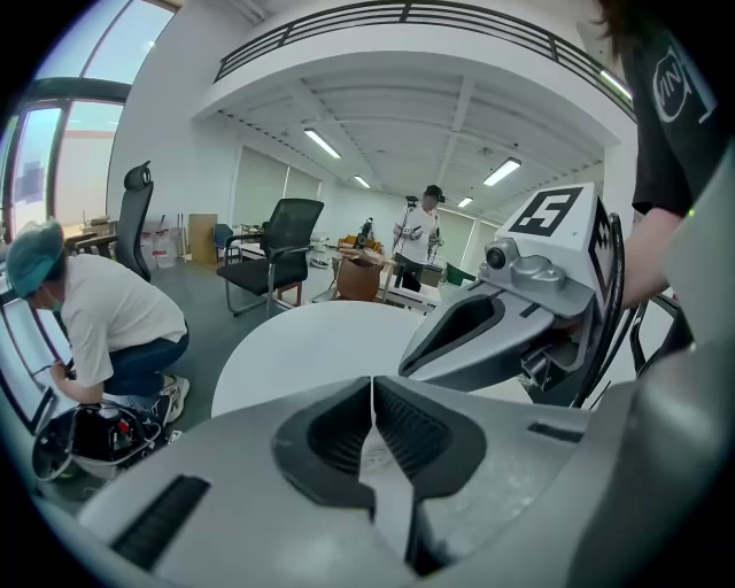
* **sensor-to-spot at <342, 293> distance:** 1.04 metres.
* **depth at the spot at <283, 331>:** 0.28 metres.
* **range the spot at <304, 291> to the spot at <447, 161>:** 3.37 metres.
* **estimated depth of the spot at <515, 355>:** 0.08 metres.
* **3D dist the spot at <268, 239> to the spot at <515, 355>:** 1.57 metres.
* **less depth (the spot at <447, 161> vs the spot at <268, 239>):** The spot at <268, 239>.
